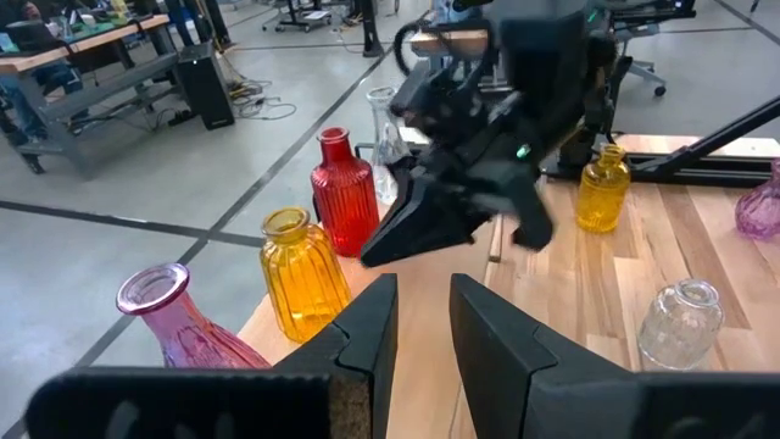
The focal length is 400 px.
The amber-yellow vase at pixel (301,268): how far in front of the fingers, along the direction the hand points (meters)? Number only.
0.17
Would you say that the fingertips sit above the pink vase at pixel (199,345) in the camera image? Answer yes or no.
Yes.
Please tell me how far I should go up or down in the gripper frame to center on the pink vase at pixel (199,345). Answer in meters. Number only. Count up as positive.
-0.08
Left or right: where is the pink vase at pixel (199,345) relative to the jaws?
left
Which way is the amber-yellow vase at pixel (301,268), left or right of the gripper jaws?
left
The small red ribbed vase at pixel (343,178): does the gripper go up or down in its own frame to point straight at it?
down
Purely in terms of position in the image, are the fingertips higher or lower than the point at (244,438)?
Higher.
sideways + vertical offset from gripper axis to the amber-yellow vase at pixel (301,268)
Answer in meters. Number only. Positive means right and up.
-0.08, -0.08
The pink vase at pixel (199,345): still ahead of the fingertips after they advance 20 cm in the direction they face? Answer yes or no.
No.
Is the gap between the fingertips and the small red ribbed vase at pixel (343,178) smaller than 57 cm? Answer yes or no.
Yes.
